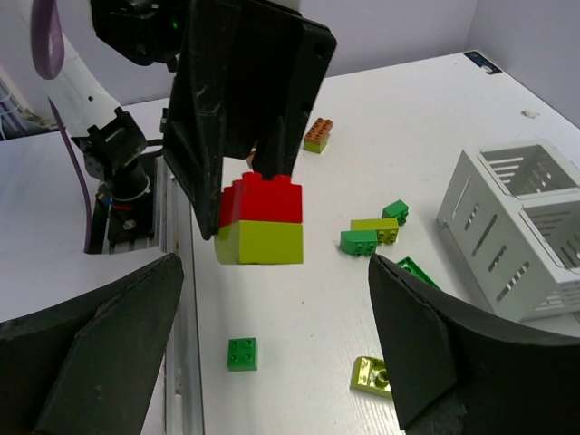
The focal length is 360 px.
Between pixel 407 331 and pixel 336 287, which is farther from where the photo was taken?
pixel 336 287

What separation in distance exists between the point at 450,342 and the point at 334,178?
1.739ft

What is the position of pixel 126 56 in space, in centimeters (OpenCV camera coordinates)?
(-14.0, -14.2, 29.9)

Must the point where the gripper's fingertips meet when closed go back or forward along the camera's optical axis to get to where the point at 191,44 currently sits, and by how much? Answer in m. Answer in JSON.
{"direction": "forward", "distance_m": 0.024}

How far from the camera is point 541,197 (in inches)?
14.44

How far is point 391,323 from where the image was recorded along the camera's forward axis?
4.59 inches

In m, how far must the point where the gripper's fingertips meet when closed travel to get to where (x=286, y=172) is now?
0.074

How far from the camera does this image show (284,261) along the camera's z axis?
164 mm

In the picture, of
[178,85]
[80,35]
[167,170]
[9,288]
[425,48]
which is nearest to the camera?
[178,85]

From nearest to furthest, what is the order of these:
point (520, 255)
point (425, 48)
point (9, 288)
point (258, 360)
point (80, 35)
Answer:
point (520, 255), point (258, 360), point (9, 288), point (80, 35), point (425, 48)

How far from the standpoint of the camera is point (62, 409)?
72 mm

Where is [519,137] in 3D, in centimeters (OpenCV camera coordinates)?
(41.0, -15.3, 62.8)

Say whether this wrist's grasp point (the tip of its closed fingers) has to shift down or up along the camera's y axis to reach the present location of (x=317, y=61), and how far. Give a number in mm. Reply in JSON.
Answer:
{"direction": "up", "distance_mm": 108}

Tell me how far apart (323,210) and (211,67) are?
0.388 metres

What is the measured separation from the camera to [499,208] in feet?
1.220

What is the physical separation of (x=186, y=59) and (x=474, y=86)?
2.431 ft

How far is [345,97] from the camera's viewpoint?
2.460 feet

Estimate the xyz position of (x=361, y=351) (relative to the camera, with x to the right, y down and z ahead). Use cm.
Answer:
(8.2, 14.9, 41.0)

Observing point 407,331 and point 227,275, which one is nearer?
point 407,331

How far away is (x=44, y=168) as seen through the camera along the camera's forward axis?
0.672 metres

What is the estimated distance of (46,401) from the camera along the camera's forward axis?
6.7 cm

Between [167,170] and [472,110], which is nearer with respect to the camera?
[167,170]

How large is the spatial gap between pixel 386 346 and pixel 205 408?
12.88 inches

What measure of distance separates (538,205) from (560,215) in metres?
0.042

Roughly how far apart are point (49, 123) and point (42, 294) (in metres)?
0.455

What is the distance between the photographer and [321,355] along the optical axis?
409mm

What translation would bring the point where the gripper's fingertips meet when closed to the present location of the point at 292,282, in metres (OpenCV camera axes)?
(0.009, 0.063, 0.326)
